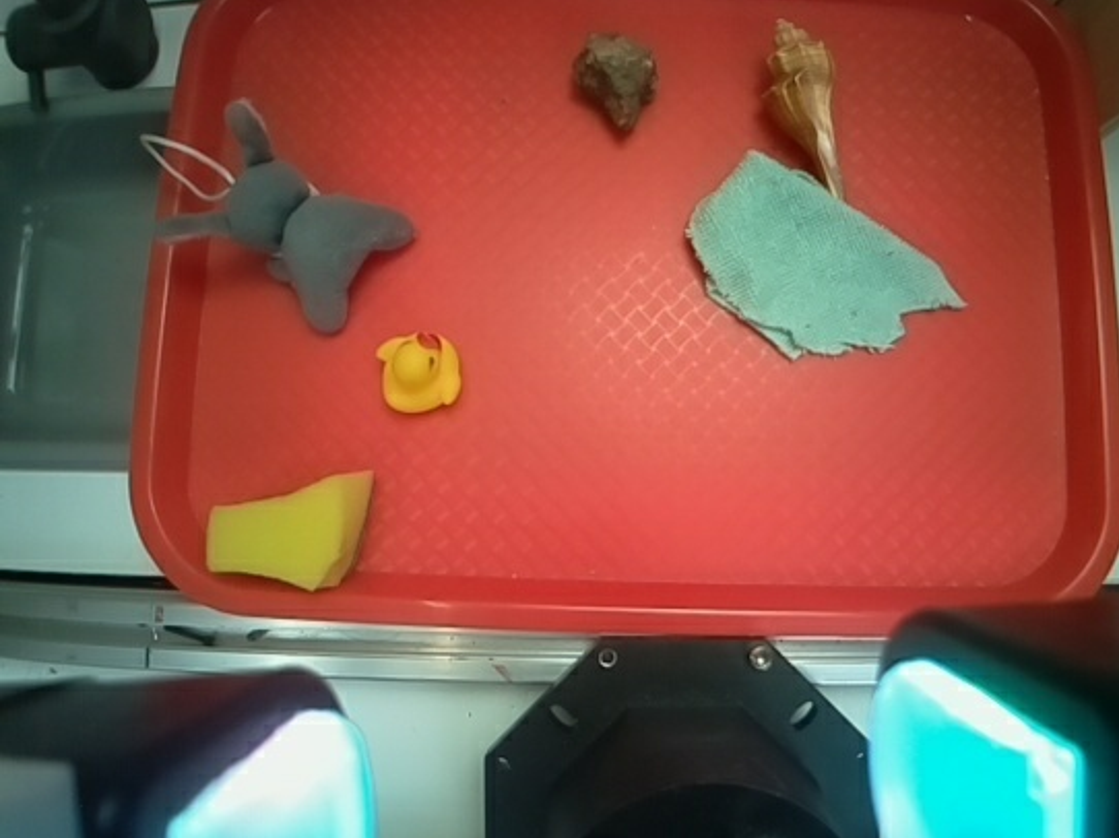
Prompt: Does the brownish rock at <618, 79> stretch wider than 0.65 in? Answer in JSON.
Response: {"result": true}

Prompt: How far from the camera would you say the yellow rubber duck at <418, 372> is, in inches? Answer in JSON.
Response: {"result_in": 10.3}

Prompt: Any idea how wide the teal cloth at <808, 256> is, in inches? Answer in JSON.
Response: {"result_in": 2.6}

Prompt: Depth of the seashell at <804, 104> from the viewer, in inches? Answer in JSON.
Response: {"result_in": 11.0}

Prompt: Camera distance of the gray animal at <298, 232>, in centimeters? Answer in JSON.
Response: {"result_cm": 25.5}

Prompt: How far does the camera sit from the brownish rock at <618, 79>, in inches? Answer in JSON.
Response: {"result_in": 10.6}

